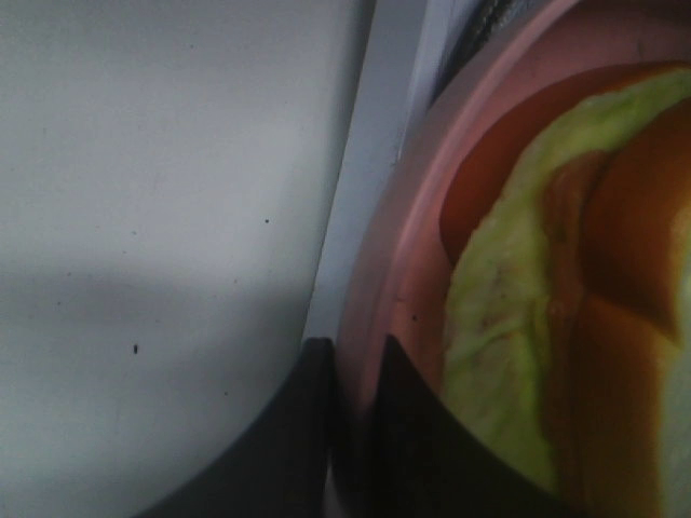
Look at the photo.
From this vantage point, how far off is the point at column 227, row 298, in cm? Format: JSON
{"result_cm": 17}
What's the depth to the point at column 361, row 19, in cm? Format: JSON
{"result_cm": 18}
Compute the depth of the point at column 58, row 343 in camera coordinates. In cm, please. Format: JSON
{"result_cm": 15}
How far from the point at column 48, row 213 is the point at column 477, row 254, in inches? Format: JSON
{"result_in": 4}
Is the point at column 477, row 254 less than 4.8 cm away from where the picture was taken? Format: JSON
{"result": false}
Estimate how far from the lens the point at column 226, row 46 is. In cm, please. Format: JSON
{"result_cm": 16}
